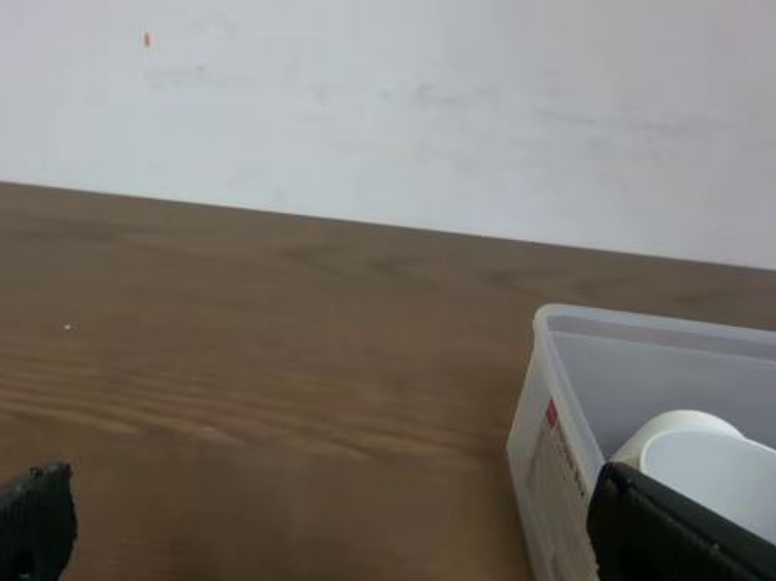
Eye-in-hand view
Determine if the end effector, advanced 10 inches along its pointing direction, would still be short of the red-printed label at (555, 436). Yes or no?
no

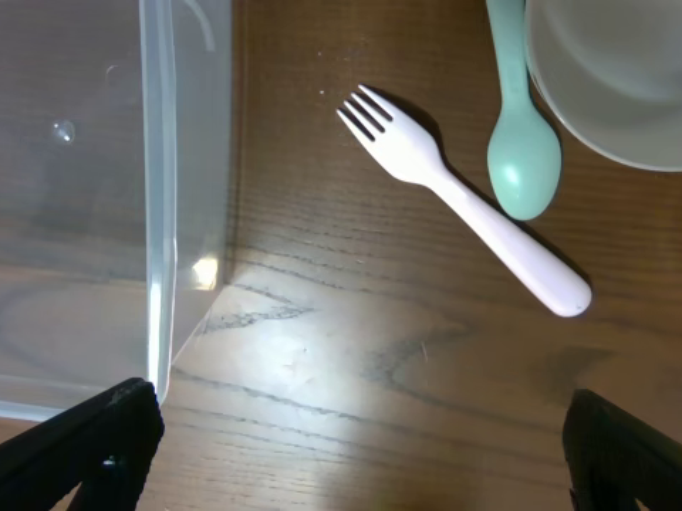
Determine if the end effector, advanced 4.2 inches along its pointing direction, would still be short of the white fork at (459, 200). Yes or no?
yes

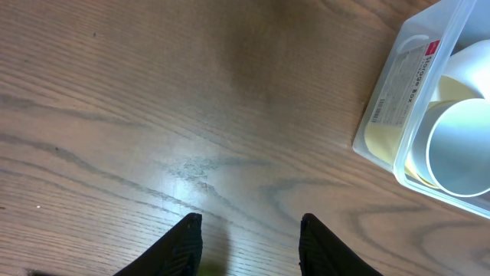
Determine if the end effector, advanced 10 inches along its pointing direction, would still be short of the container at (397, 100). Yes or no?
no

